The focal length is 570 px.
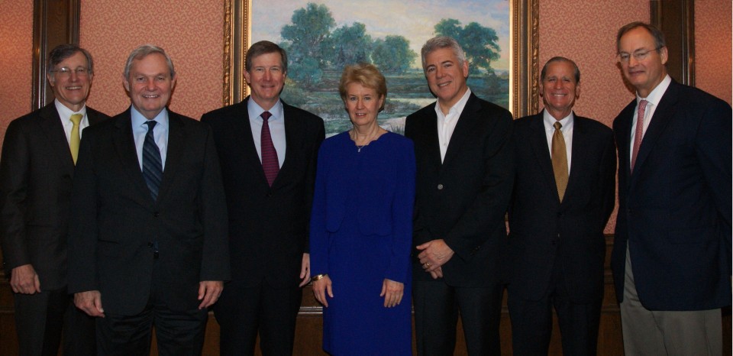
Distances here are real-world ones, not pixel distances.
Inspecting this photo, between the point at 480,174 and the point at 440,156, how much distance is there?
216 mm

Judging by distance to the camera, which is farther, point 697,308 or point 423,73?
point 423,73

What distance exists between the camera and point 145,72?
8.44ft

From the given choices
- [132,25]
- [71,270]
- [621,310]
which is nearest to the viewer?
[71,270]

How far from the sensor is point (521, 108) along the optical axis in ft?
12.4

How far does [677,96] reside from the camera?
2648mm

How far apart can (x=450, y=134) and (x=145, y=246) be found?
1.55 m

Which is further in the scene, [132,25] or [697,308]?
[132,25]

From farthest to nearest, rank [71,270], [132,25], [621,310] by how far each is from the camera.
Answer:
[132,25], [621,310], [71,270]

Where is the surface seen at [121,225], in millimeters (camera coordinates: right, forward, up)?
(-1055, 2449, -206)

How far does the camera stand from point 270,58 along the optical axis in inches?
114

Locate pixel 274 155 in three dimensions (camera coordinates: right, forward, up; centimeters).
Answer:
(-46, 285, 11)

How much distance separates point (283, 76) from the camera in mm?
2961

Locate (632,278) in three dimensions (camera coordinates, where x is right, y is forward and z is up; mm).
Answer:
(1294, 2762, -488)

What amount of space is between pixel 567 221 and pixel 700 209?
587mm

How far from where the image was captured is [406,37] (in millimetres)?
3736

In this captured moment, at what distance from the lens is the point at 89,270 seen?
2.43m

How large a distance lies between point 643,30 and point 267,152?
192 cm

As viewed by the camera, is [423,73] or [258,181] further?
[423,73]

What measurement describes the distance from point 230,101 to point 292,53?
51 centimetres

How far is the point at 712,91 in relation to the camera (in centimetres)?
386

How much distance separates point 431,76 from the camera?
2.96 meters

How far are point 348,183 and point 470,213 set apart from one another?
0.61 m
